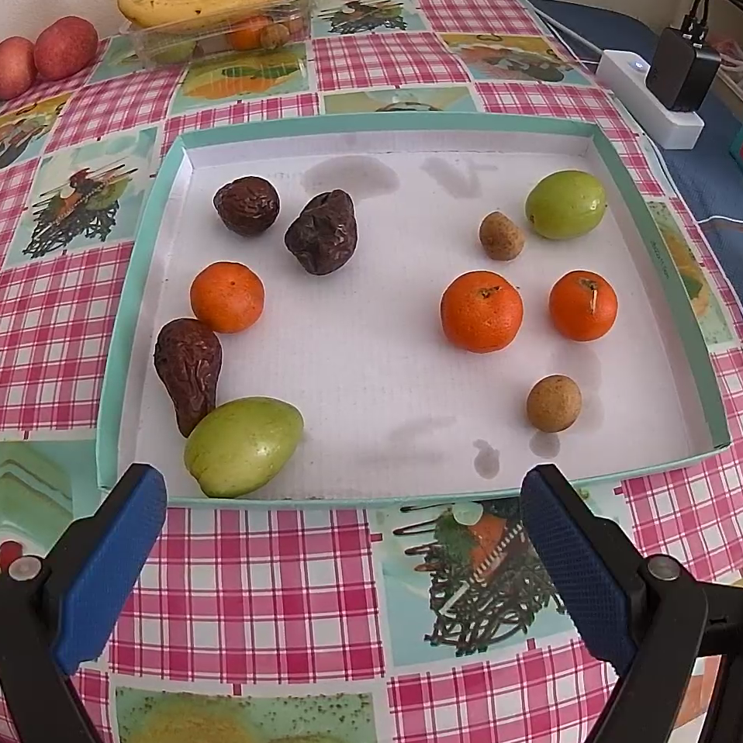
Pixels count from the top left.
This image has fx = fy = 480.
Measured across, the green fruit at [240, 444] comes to 5.0 cm.
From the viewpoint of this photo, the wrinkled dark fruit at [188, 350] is 20.5 cm away.
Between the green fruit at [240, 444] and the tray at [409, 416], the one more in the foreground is the green fruit.
